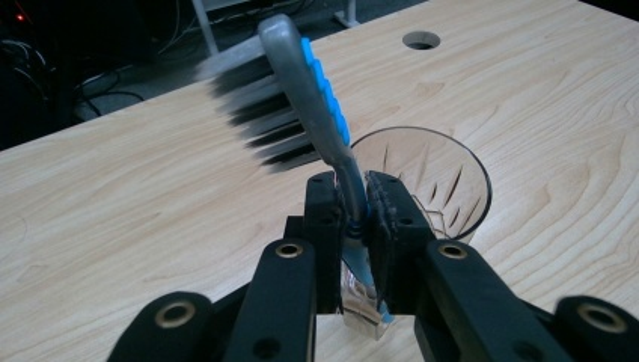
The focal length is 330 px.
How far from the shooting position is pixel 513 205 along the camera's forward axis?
0.270 meters

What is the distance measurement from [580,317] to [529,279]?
0.694 ft

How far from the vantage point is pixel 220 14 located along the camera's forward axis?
1893mm

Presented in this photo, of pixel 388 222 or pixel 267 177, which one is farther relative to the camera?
pixel 267 177

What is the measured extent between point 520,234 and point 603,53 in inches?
12.16

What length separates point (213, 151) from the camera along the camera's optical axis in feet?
1.089

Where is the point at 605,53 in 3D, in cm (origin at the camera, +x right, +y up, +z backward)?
(34.8, 15.6, -39.7)

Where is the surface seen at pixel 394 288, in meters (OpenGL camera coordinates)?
(0.018, -0.026, -0.080)

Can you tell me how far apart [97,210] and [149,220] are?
5.5cm

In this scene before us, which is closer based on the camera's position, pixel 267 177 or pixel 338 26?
pixel 267 177

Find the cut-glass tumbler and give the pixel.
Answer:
[433,184]

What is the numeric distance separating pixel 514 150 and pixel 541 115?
0.215 ft

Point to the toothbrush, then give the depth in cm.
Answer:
(305,97), 6.8 cm

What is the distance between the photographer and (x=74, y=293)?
0.806 feet

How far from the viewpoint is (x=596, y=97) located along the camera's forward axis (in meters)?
0.348

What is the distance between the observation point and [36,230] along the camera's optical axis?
0.930ft

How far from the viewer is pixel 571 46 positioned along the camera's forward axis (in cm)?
41.2

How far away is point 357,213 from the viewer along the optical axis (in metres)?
0.095
